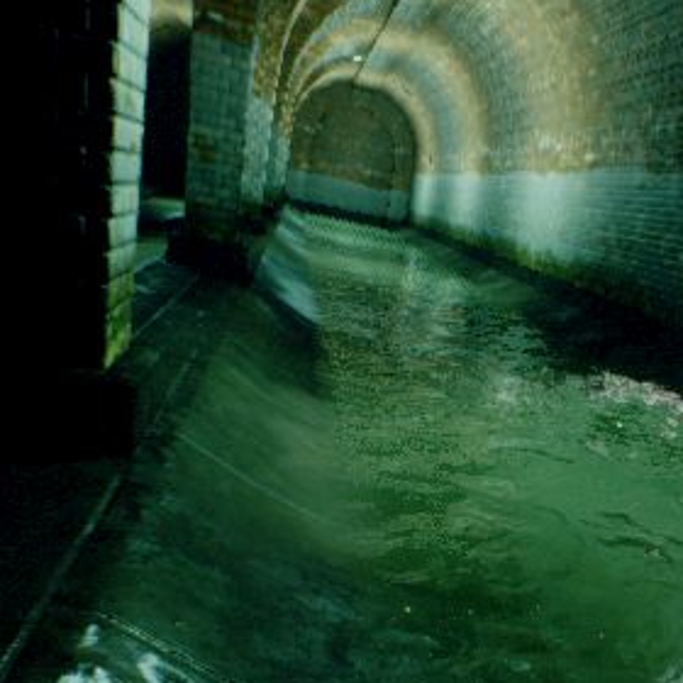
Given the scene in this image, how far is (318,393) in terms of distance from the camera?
4.89 m

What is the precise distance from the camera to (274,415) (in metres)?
3.92

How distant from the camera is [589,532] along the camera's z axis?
374cm

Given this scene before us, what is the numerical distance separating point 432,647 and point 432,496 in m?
1.38

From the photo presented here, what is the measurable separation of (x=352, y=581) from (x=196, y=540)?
564mm

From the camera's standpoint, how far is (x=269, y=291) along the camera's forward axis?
7527mm

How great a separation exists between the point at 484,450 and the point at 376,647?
2929mm

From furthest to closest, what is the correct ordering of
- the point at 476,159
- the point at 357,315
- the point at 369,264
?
1. the point at 476,159
2. the point at 369,264
3. the point at 357,315

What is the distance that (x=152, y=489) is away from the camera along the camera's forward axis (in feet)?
7.72

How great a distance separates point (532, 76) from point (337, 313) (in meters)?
8.05

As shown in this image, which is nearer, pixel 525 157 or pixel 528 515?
pixel 528 515

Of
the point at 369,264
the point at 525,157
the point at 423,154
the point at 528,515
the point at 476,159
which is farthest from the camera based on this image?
the point at 423,154

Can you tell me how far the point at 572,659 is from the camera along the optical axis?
2508 mm

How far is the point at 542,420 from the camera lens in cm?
600

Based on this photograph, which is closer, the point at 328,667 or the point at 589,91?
the point at 328,667

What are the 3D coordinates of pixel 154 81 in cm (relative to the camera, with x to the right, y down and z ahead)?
(-607, -851, 3105)

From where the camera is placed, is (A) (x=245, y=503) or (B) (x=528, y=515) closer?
(A) (x=245, y=503)

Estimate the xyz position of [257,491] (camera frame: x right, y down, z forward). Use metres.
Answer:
(-0.30, 0.55, 2.88)

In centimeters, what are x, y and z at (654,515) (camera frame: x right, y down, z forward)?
(178, 98, 414)

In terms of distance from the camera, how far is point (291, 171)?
31.7m

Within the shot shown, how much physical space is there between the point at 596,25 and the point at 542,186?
3.39 metres

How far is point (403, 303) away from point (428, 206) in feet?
51.7

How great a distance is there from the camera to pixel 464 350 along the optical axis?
342 inches
